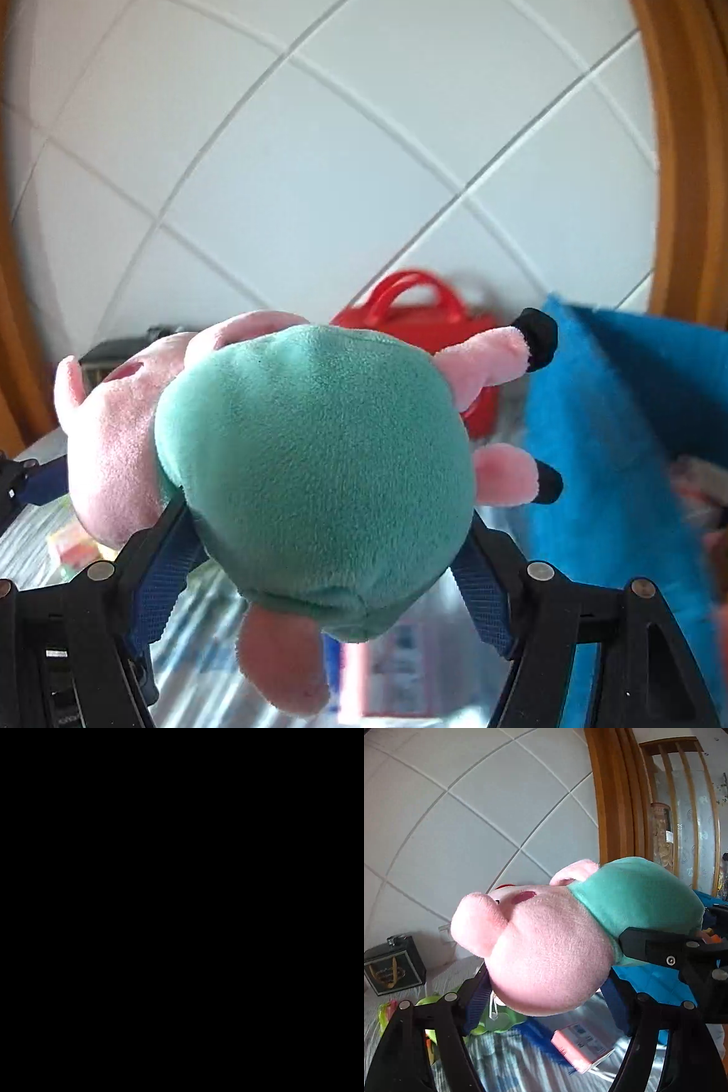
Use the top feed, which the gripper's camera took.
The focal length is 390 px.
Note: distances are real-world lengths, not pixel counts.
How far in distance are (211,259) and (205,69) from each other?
0.401 meters

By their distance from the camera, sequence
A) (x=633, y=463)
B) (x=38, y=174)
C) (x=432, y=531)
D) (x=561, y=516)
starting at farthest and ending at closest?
1. (x=38, y=174)
2. (x=561, y=516)
3. (x=633, y=463)
4. (x=432, y=531)

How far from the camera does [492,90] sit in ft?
1.823

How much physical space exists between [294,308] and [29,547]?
68.2cm

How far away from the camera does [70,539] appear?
0.400 metres

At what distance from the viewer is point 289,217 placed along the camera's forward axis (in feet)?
2.203

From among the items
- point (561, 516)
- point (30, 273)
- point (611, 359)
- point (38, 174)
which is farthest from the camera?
point (30, 273)

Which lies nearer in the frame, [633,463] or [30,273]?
[633,463]

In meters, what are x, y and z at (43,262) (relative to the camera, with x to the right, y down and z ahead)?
(-0.768, -0.269, 0.680)

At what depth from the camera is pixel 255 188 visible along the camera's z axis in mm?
647

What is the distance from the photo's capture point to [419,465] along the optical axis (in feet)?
0.264

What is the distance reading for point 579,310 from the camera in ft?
1.631

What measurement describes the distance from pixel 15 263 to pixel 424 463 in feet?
3.403

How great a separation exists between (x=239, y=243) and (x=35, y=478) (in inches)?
25.25

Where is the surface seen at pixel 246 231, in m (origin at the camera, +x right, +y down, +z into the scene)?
(-0.218, -0.254, 0.682)

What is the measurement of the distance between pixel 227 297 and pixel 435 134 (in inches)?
20.20

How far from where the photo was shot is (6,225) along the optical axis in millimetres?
583

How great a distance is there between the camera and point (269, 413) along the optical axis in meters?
0.083

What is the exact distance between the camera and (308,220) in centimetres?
67.5

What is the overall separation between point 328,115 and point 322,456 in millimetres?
692

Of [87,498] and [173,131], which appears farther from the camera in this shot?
[173,131]

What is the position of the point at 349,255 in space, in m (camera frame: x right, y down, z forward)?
(-0.024, -0.202, 0.703)

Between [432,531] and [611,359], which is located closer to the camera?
[432,531]
